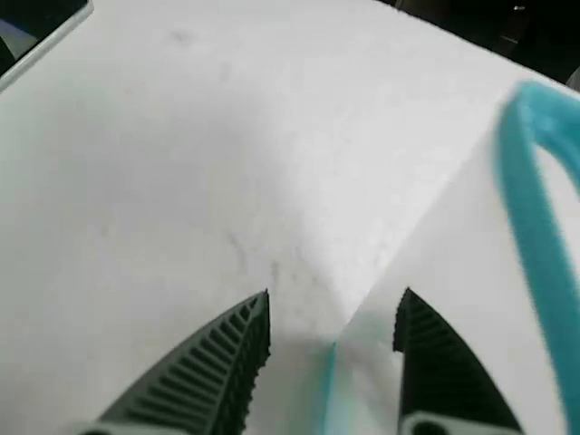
larger camera distance the surface at x=31, y=243 or the surface at x=316, y=33: the surface at x=316, y=33
depth reading for the surface at x=7, y=272: 275 mm
point-to-point distance the surface at x=31, y=243–the surface at x=83, y=220: 36 mm
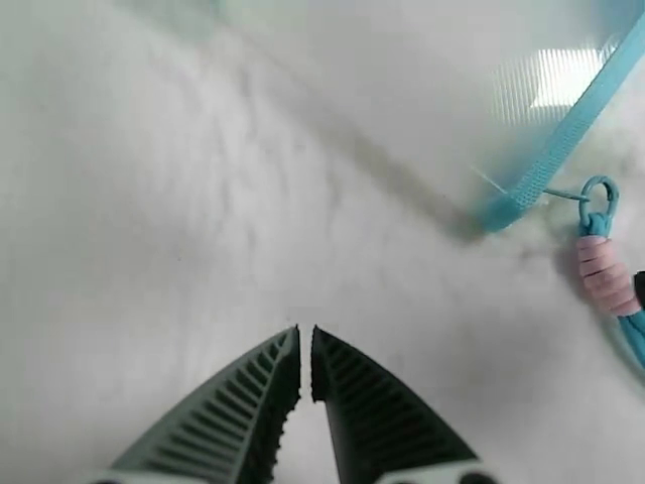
depth reading for the surface at x=328, y=451: 193 mm
point-to-point distance the surface at x=249, y=22–the surface at x=627, y=125: 171 mm
